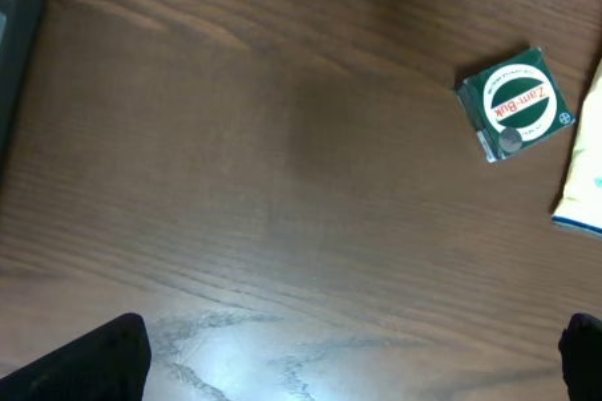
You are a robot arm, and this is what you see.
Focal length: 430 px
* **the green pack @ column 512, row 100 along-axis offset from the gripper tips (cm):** 23.0
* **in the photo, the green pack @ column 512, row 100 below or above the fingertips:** above
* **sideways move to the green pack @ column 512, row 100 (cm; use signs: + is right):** 11.4
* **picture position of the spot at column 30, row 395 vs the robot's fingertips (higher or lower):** lower
